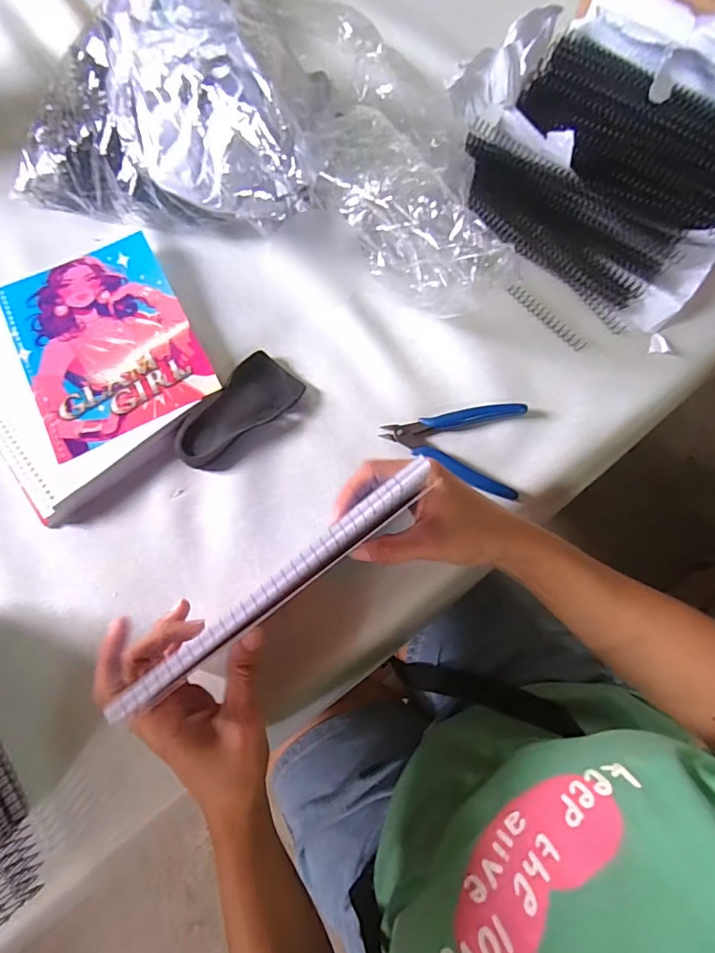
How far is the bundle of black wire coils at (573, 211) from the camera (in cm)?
46.8
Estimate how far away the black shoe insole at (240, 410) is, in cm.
42.1
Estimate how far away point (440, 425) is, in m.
0.409
